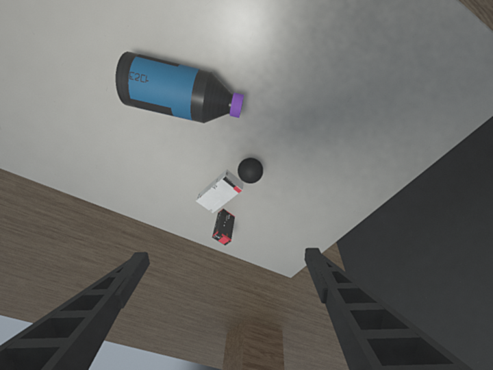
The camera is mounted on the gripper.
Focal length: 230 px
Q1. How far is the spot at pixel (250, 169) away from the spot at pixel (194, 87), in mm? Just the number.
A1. 142

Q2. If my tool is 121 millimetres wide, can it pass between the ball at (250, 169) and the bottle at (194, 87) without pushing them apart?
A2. no

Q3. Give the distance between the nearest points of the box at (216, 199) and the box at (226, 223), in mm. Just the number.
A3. 16

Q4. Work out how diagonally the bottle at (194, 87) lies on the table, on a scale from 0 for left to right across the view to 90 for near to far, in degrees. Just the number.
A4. 12

